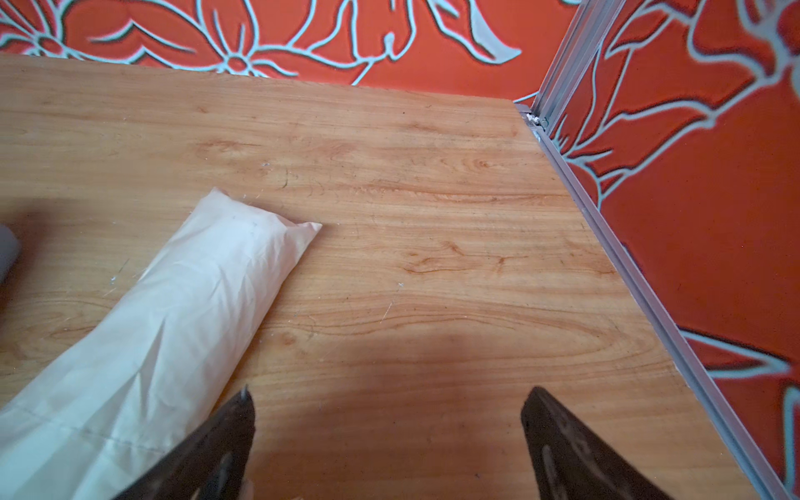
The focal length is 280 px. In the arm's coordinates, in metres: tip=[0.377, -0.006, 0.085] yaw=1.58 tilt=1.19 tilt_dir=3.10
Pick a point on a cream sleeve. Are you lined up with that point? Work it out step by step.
Cream sleeve: pixel (165, 330)
Going straight down, the gripper lands at: (378, 440)
Error right in the picture: about -0.102 m
Error up in the picture: about 0.031 m
Picture right, in the arm's axes = (cos(yaw), sin(yaw)) = (cos(1.58), sin(1.58)) = (-0.009, 1.000)
Picture up, in the arm's axes = (-sin(yaw), cos(yaw)) = (-1.000, -0.009)
Move = error right * picture right + error up * picture up = -0.102 * (-0.009, 1.000) + 0.031 * (-1.000, -0.009) = (-0.030, -0.102) m
New position = tip + move = (0.377, -0.006) + (-0.030, -0.102) = (0.347, -0.108) m
Length of the move = sqrt((-0.030)^2 + (-0.102)^2) = 0.106 m
Lined up (within 0.02 m)? 0.106 >= 0.02, so no
